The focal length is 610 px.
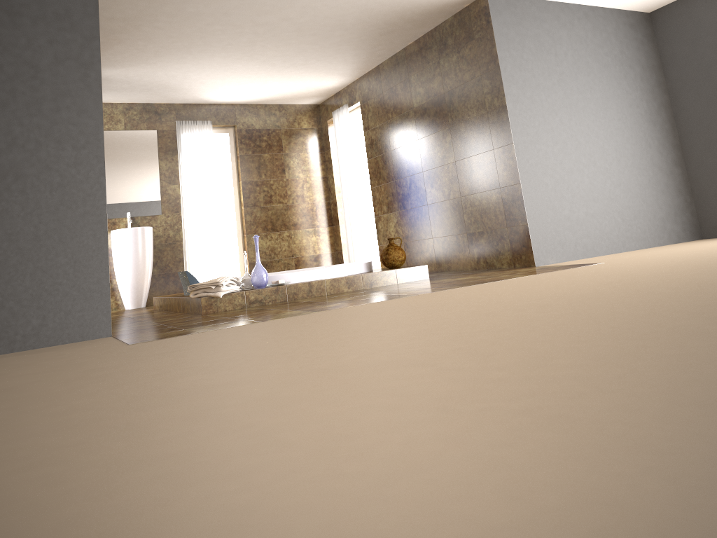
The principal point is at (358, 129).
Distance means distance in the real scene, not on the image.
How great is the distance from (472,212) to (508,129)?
3.09ft

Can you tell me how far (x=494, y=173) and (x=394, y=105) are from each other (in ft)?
6.06

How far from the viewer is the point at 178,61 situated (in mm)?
6379

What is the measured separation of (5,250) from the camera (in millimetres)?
3378

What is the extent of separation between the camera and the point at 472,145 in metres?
5.82

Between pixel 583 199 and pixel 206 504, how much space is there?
5307 mm

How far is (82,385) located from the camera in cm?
186

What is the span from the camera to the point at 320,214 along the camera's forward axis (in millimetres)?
8478

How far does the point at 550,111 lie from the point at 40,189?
424 centimetres

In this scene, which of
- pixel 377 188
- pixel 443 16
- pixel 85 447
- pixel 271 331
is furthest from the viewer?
pixel 377 188

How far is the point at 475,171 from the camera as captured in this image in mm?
5789

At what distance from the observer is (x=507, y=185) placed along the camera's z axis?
5.41 meters

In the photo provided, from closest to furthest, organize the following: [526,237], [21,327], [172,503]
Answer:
[172,503], [21,327], [526,237]

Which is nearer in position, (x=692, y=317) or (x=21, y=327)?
(x=692, y=317)

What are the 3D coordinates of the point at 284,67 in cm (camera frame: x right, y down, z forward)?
(-86, -72, 702)

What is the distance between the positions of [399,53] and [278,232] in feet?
9.77

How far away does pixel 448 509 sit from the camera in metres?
0.67

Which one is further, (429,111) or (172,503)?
(429,111)

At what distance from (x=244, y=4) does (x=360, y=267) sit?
8.20 feet

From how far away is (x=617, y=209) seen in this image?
575 cm

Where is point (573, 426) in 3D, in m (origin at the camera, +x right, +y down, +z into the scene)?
(0.32, 0.44, 0.90)

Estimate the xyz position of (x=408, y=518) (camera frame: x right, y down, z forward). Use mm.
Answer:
(55, 424, 662)

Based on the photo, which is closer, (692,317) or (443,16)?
(692,317)
